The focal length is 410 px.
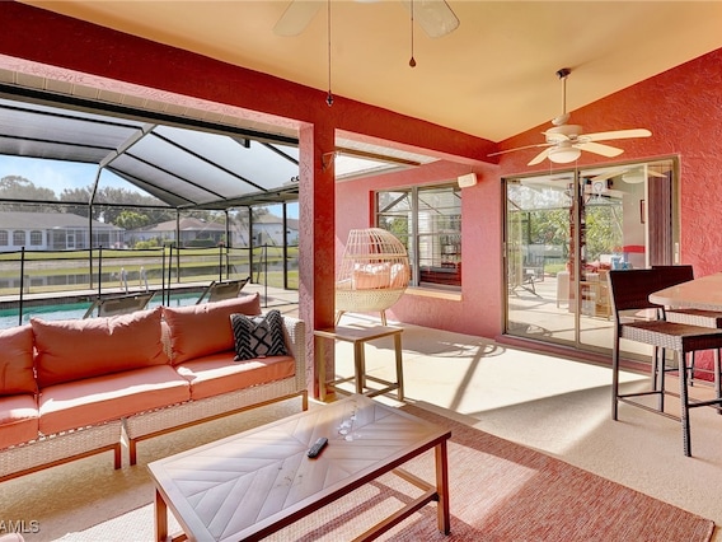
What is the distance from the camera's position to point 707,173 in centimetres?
386

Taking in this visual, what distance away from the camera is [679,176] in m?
4.06

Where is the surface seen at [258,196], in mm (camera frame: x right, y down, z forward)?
(-1884, -1368, 7594)

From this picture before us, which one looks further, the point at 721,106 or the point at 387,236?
the point at 387,236

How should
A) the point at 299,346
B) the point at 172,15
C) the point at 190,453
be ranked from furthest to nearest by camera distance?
the point at 299,346
the point at 172,15
the point at 190,453

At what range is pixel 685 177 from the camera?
400cm

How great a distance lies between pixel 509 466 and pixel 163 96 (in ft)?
10.8

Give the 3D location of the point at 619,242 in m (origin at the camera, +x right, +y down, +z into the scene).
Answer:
(2.85, -0.31, 4.56)

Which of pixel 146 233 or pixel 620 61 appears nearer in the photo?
pixel 620 61

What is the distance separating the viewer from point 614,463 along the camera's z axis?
2.49 meters

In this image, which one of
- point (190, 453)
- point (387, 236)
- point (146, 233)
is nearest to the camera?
point (190, 453)

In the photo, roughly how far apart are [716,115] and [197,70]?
14.7 feet

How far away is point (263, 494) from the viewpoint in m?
1.50

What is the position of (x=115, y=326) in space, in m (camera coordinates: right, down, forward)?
(-1.69, 0.38, 2.82)

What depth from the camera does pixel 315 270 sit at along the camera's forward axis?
3587 millimetres

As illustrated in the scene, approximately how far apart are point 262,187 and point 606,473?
6.26 m

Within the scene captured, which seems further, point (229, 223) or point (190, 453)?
point (229, 223)

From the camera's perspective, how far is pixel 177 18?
251cm

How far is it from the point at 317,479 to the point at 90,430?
4.91 ft

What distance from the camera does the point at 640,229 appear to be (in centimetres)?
441

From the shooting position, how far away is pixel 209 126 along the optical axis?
3.91m

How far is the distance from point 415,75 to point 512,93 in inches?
46.9

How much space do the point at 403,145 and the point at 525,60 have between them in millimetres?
1383
